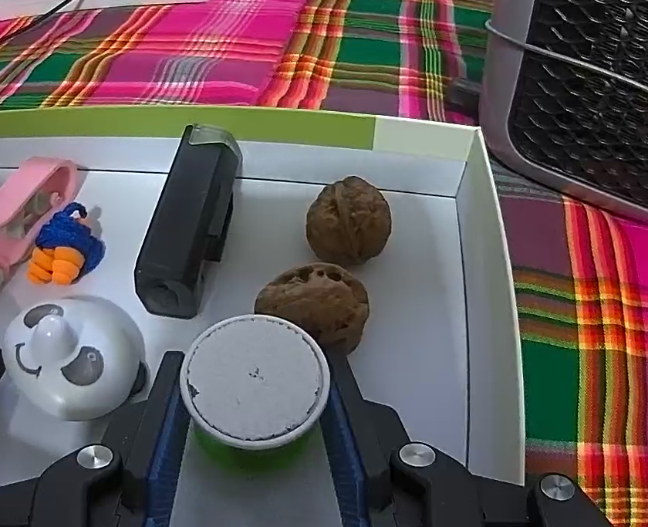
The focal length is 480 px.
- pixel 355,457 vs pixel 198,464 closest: Pixel 355,457
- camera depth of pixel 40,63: 25.5 centimeters
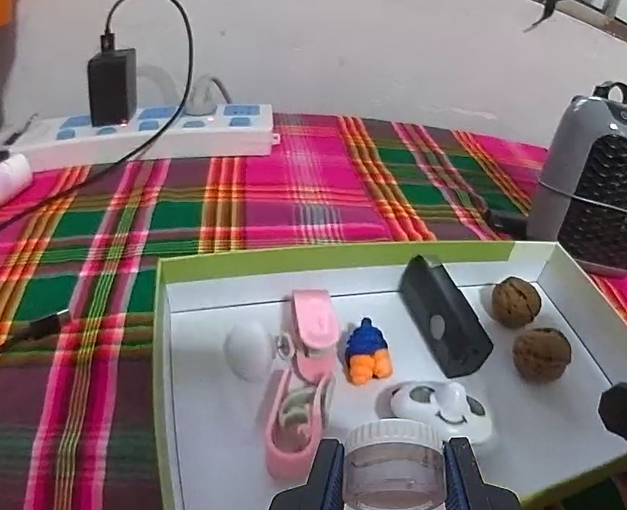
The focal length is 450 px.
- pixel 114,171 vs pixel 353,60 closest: Pixel 114,171
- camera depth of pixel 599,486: 15.9 centimeters
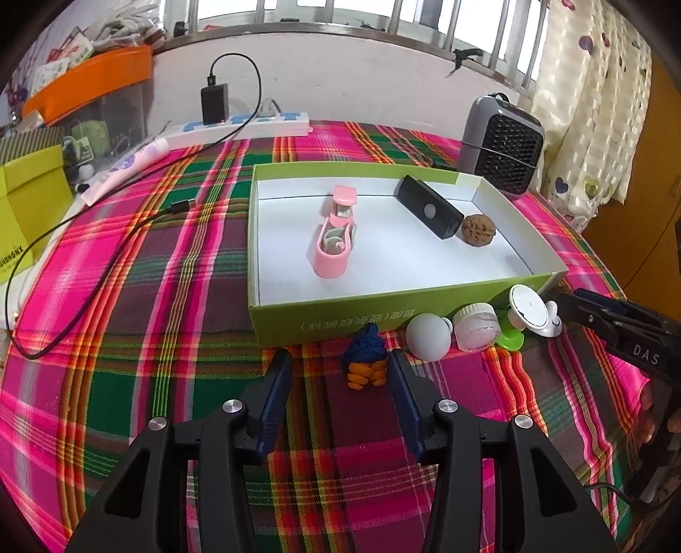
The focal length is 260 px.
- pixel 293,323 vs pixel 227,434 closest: Pixel 227,434
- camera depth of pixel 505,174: 26.3 centimeters
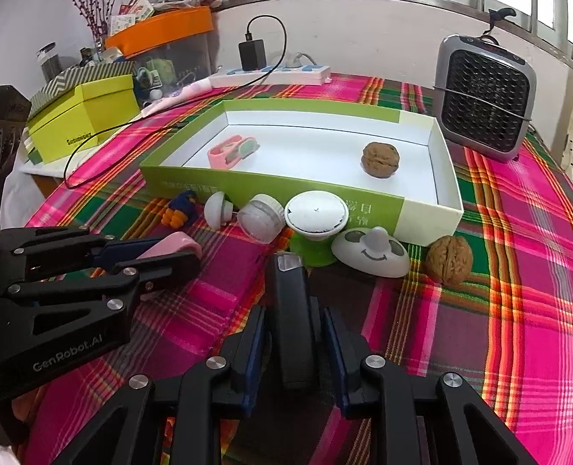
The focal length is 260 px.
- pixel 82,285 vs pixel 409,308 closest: Pixel 82,285
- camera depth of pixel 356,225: 15.6 centimeters
